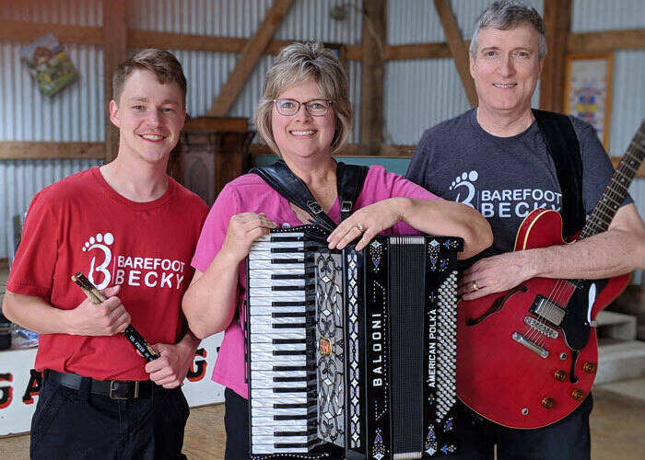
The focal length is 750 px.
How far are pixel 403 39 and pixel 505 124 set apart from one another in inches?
373

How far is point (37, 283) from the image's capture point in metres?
2.16

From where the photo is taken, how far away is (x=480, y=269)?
230 cm

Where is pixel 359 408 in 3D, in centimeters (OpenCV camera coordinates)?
(10, 48, 200)

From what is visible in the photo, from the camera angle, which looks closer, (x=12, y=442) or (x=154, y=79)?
(x=154, y=79)

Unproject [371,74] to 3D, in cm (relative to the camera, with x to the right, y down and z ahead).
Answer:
(78, -247, 1182)

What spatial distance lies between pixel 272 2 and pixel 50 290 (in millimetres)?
9762

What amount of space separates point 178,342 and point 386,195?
788mm

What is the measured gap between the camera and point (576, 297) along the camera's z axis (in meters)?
2.40

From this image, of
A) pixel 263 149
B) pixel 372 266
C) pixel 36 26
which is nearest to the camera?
pixel 372 266

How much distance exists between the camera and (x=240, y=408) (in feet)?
7.00

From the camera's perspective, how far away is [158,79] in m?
2.24

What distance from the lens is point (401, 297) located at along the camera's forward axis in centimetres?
201

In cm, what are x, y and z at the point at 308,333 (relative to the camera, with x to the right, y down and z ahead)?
(-4, 28, 201)

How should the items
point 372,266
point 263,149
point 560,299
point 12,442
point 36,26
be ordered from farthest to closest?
point 263,149, point 36,26, point 12,442, point 560,299, point 372,266

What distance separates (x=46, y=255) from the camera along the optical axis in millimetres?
2150

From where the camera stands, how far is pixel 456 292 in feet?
6.87

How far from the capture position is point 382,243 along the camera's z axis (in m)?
1.99

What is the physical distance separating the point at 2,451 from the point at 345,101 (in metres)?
3.39

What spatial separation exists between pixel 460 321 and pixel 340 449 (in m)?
0.59

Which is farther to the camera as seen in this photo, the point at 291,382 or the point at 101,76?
the point at 101,76

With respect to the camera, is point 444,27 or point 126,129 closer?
point 126,129

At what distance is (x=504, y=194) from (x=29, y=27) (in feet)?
27.7
